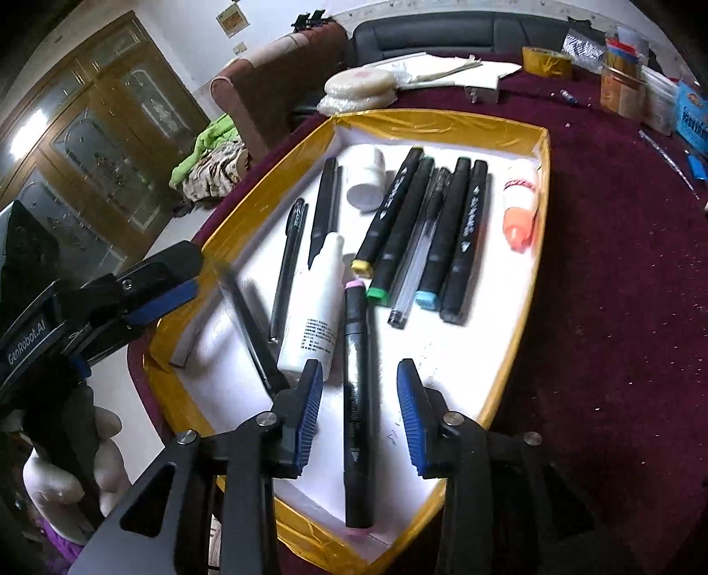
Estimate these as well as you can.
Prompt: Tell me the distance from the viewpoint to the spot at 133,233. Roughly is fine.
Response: Approx. 81 in

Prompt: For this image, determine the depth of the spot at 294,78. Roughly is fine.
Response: Approx. 40 in

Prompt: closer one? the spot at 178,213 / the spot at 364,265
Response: The spot at 364,265

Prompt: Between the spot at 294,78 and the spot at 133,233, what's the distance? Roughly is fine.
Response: Approx. 89 in

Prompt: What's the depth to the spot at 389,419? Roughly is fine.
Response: Approx. 5 in

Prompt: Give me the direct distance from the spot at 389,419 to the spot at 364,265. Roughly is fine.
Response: Approx. 4 in

